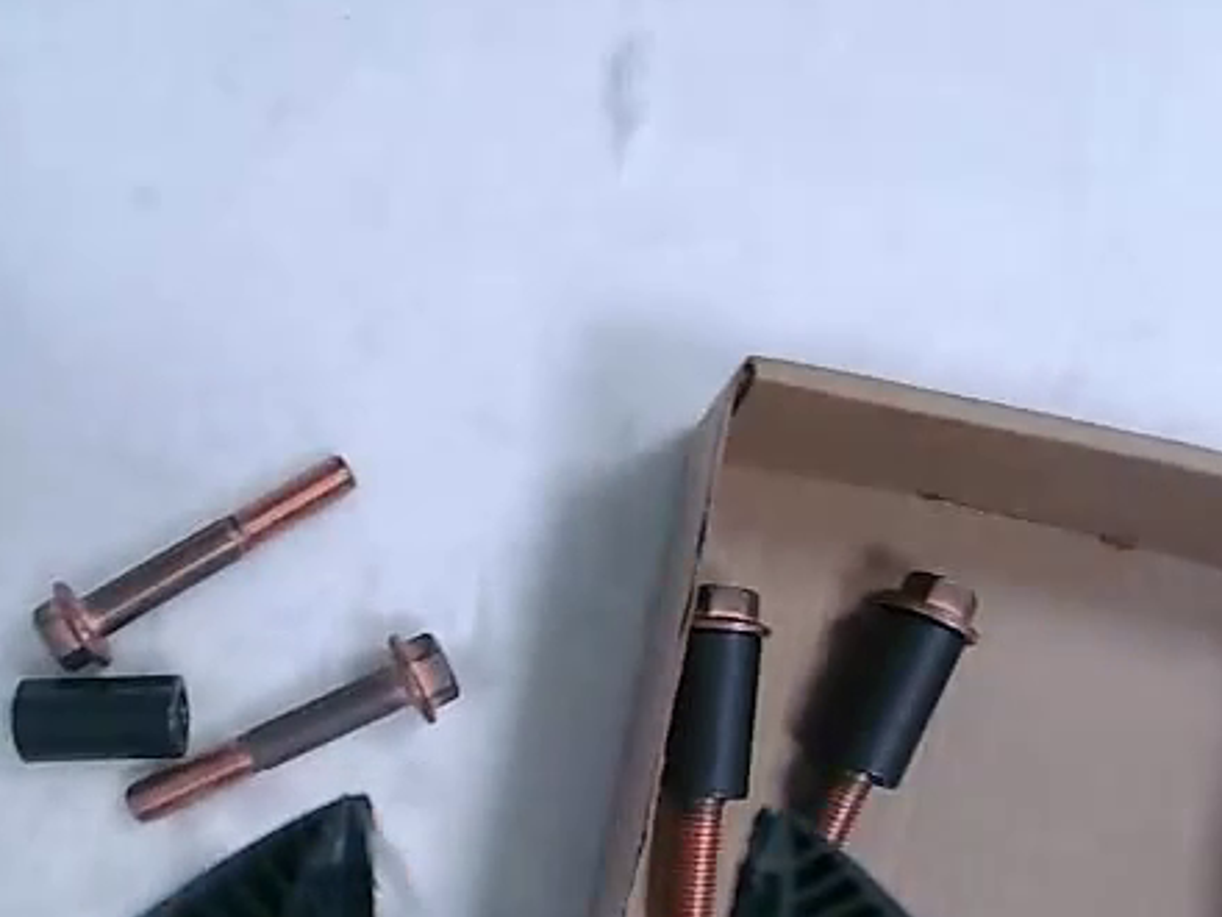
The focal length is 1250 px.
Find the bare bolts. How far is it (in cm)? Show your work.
Location: (201, 559)
Edge pixels: (47, 648), (283, 482)
Apparent size = sqrt((283 - 47)^2 + (648 - 482)^2) = 289 px
Real size: about 5.8 cm
Depth = focal length * real size / apparent size = 1250 * 5.8 / 289 = 25.1 cm
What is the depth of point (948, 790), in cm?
26.0
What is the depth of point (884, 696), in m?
0.25
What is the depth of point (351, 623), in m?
0.27
